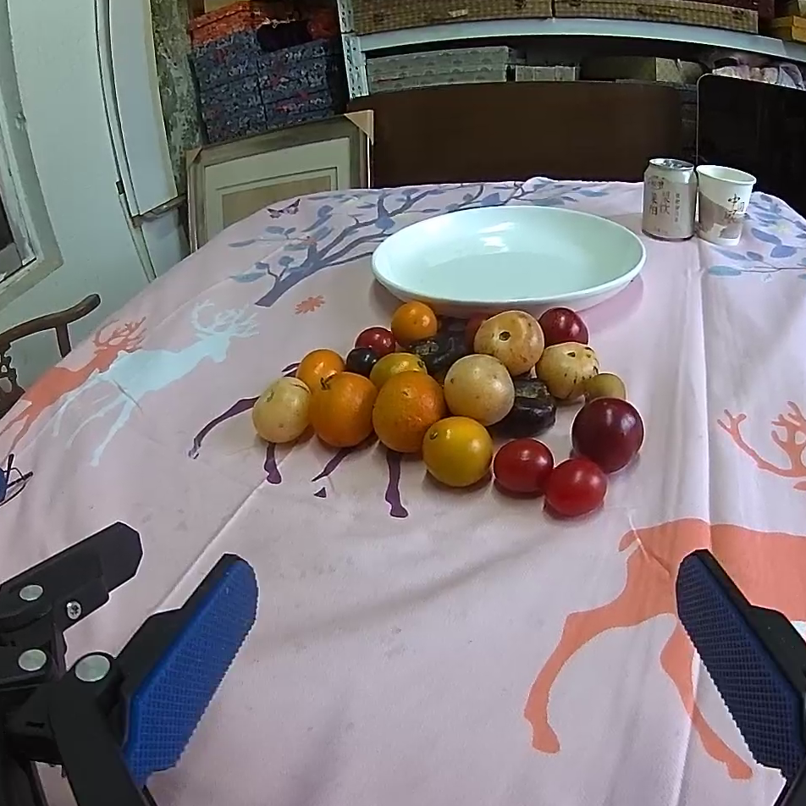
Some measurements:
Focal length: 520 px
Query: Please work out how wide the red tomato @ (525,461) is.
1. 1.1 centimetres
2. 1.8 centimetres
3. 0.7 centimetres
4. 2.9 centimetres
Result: 4
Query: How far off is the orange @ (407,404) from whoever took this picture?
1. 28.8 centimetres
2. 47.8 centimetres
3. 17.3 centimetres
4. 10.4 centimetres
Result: 1
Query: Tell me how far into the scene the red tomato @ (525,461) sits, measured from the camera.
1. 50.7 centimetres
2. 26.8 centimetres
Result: 2
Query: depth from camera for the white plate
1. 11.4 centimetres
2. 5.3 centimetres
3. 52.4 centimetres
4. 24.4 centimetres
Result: 3
